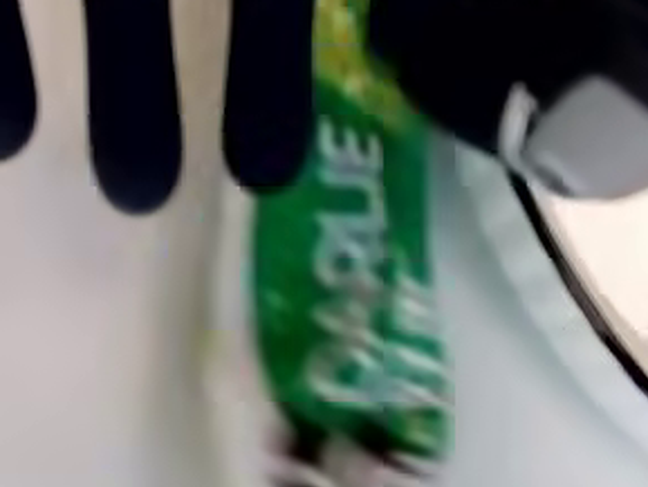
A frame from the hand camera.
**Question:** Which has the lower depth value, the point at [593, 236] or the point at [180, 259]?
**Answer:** the point at [180, 259]

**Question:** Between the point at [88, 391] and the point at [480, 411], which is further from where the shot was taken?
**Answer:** the point at [480, 411]

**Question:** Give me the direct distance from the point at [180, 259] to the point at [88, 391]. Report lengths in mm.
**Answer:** 27mm

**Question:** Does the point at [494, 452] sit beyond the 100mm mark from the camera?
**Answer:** yes

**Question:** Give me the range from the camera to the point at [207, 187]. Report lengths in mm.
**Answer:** 158mm

